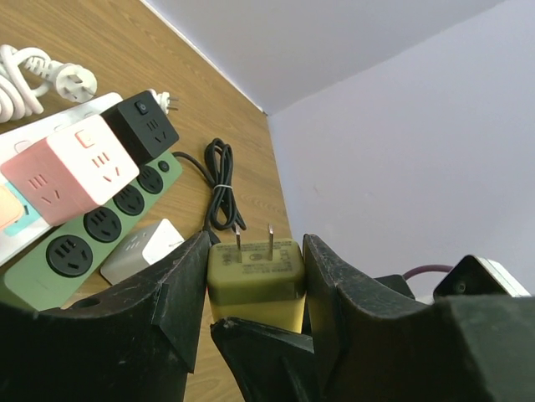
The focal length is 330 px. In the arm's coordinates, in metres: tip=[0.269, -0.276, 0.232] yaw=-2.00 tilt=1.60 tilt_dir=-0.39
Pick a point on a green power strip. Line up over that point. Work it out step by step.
Green power strip: at (32, 285)
Where the gripper would land: (257, 241)
Offset right in the picture: about -0.005 m
Offset up in the picture: about 0.027 m (measured parallel to the ground, though from here the point appears below the landing spot)
Picture right, in the arm's axes = (cos(yaw), sin(yaw)) = (cos(-2.00), sin(-2.00)) = (-0.416, -0.909)
Picture up, in the arm's axes = (-sin(yaw), cos(yaw)) = (0.909, -0.416)
Move = offset right * picture right + offset up * picture up = -0.005 * (-0.416, -0.909) + 0.027 * (0.909, -0.416) = (0.027, -0.007) m
Goal = tip + move = (0.269, -0.276) + (0.027, -0.007) = (0.296, -0.283) m
Length of the move = sqrt(0.027^2 + (-0.007)^2) = 0.028 m
Lined up before moving (within 0.02 m)? 0.028 >= 0.02, so no
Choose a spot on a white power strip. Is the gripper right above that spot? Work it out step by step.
White power strip: at (30, 226)
Where the gripper would land: (257, 241)
Offset right in the picture: about -0.027 m
Offset up in the picture: about 0.066 m
Picture right, in the arm's axes = (cos(yaw), sin(yaw)) = (cos(-2.00), sin(-2.00)) = (-0.416, -0.909)
Picture up, in the arm's axes = (-sin(yaw), cos(yaw)) = (0.909, -0.416)
Move = offset right * picture right + offset up * picture up = -0.027 * (-0.416, -0.909) + 0.066 * (0.909, -0.416) = (0.071, -0.003) m
Goal = tip + move = (0.269, -0.276) + (0.071, -0.003) = (0.340, -0.279) m
Length of the move = sqrt(0.071^2 + (-0.003)^2) = 0.071 m
Lined up (within 0.02 m)? 0.071 >= 0.02, so no
